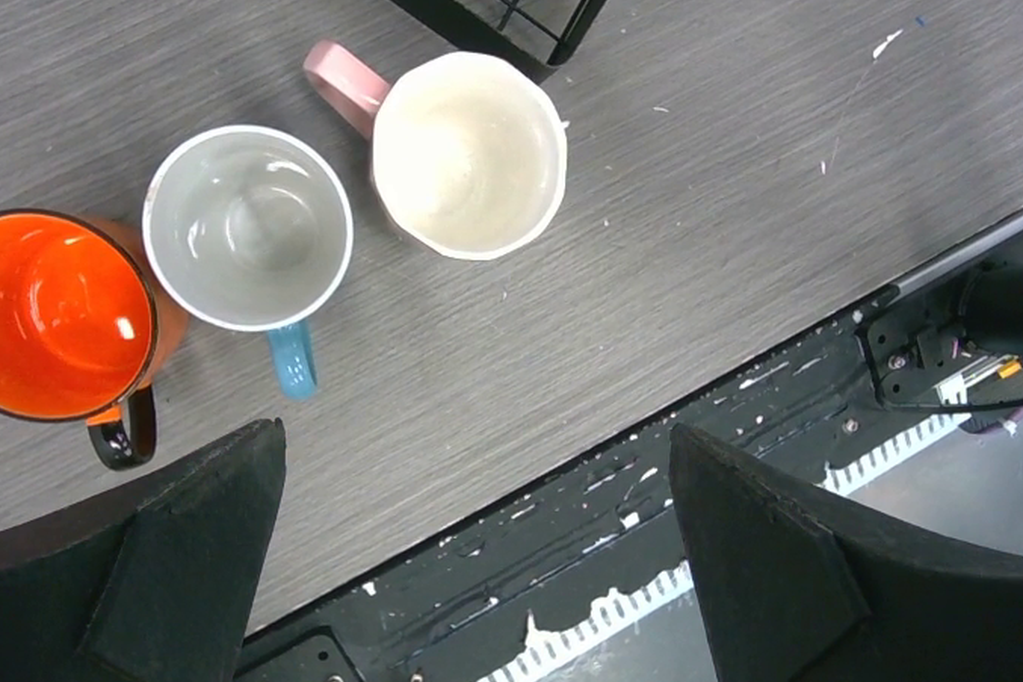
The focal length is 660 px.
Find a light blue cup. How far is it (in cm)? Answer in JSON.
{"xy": [248, 218], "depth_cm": 34.8}
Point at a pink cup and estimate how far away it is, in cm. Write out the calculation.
Position in the image: (461, 127)
Endpoints: (372, 173), (531, 80)
Span in pixels = sqrt((531 - 372)^2 + (173 - 80)^2) = 184 px
True span ≈ 7.6 cm
Depth = focal length * true span / span in pixels = 660 * 7.6 / 184 = 27.3 cm
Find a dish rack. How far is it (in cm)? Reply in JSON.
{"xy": [525, 27], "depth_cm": 35.7}
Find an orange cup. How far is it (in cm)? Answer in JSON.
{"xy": [52, 319], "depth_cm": 33.7}
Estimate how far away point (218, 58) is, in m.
0.340
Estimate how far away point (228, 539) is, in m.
0.116
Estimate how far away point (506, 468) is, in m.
0.420
